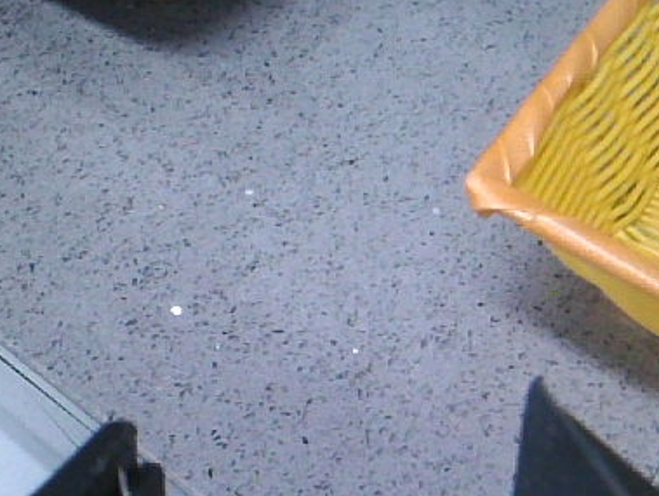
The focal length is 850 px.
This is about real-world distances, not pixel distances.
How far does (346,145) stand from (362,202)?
3.3 centimetres

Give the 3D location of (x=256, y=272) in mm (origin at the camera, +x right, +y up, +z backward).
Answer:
(-30, -10, -346)

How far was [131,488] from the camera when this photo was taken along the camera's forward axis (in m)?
0.100

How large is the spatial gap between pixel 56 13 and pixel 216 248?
0.177m

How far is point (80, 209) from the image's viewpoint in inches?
14.55

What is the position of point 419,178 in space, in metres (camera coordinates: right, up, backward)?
(0.039, 0.030, -0.367)

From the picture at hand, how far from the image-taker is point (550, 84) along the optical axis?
28.6 centimetres

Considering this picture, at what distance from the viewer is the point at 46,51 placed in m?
0.426

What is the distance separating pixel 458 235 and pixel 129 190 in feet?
0.471

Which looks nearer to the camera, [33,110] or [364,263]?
[364,263]

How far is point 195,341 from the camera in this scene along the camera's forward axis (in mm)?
330

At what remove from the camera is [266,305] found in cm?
33.7

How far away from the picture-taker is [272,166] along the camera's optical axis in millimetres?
376

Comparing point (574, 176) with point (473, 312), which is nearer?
point (574, 176)

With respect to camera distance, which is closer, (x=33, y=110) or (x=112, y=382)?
(x=112, y=382)

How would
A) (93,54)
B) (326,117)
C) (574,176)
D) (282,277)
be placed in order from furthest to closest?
(93,54) → (326,117) → (282,277) → (574,176)

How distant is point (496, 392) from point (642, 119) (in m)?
0.115

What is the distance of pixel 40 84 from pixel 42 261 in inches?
4.14

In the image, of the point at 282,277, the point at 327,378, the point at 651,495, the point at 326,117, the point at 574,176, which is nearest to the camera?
the point at 651,495

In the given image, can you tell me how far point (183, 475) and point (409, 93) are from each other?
0.651 ft

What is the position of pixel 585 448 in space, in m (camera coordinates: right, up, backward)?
(0.029, -0.023, -0.098)

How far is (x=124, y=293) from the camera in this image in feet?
1.130

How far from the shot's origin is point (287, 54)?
41.4 centimetres
